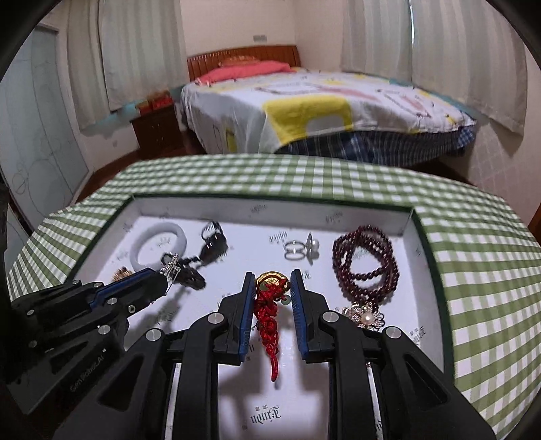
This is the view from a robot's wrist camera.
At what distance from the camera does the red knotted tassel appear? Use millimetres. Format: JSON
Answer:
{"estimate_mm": 117}
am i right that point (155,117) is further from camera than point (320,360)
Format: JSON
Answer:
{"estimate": true}
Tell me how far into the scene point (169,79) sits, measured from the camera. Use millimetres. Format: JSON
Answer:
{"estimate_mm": 1559}
